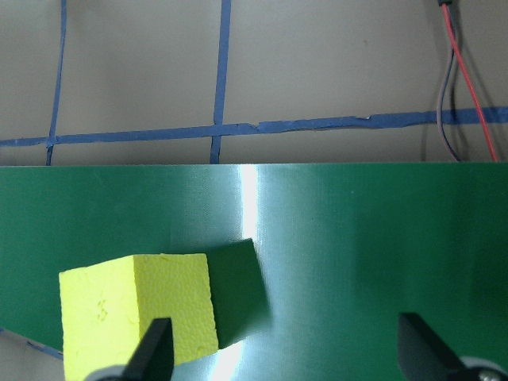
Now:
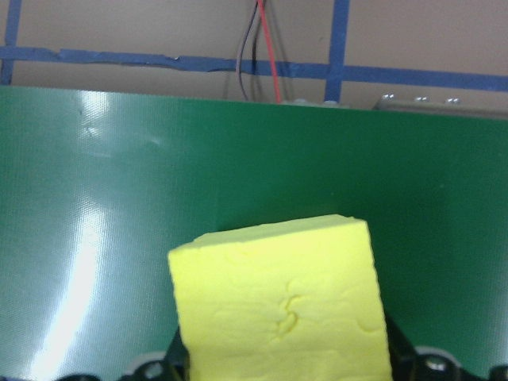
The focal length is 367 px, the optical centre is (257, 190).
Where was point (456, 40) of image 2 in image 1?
out of view
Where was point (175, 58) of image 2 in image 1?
[367, 117]
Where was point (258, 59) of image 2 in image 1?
[458, 108]
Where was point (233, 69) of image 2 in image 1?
[432, 121]
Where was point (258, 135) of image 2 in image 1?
[496, 197]
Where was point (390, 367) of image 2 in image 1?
on the gripper
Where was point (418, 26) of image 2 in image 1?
out of view
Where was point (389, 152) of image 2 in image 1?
out of view
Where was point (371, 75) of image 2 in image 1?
out of view
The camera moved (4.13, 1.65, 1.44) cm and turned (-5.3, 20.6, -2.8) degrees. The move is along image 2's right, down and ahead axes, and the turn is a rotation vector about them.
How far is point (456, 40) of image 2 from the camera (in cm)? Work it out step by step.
Same point in image 1: out of view, so can't triangulate
Estimated depth ≈ 22.9 cm
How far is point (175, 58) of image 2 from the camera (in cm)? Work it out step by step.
Same point in image 1: (367, 117)
Lens distortion: small
Corrected for the turn = (367, 117) rotated by (5.3, -20.6, 2.8) degrees = (237, 87)
Shift in x = 237 − 175 = 62 px
Pixels from centre = 237 − 257 = -20 px
Depth = (focal length × move right − pixels from centre × move ahead) ÷ shift = (367 × 4.13 − (-20) × 1.44) ÷ 62 = (1515.71 − (-28.8)) ÷ 62 = 1544.51 ÷ 62 = 24.9 cm
